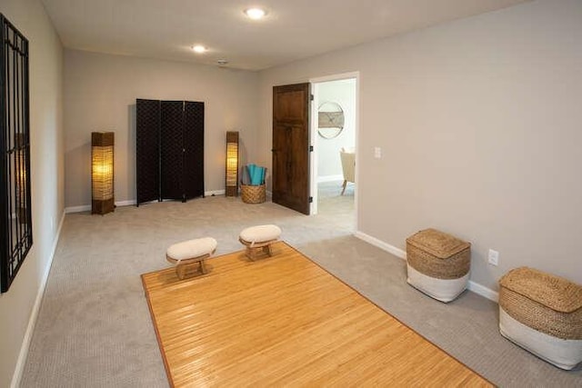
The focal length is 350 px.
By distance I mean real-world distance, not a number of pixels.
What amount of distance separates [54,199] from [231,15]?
9.10 ft

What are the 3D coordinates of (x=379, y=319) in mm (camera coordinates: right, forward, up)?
(659, 2617, -933)

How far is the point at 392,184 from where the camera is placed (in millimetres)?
3941

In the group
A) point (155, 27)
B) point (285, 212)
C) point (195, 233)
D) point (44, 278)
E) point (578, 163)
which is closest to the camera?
point (578, 163)

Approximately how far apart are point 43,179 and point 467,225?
3792 millimetres

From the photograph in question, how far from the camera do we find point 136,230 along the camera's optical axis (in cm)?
461

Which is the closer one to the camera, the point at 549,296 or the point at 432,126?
the point at 549,296

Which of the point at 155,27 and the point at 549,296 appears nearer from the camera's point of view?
the point at 549,296

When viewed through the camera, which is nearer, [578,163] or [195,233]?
[578,163]

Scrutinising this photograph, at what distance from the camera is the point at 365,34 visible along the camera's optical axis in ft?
12.3

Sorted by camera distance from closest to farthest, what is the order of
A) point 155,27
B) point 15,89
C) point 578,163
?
1. point 15,89
2. point 578,163
3. point 155,27

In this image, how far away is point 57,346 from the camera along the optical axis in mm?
2225

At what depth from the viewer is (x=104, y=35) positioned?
423cm

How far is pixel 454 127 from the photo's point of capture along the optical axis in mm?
3207

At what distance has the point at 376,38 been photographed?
391 centimetres

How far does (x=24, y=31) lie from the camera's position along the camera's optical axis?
2.34 meters

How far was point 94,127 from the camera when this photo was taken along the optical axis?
548 cm

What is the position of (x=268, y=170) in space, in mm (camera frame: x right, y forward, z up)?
(-419, 6629, 445)

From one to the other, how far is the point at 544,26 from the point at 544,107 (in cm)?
57

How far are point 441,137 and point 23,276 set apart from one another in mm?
3469

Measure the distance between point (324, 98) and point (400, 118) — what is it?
4663 mm

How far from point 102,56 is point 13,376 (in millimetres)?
4902

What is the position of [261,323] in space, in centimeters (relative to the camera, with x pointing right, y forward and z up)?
(-21, 254, -94)
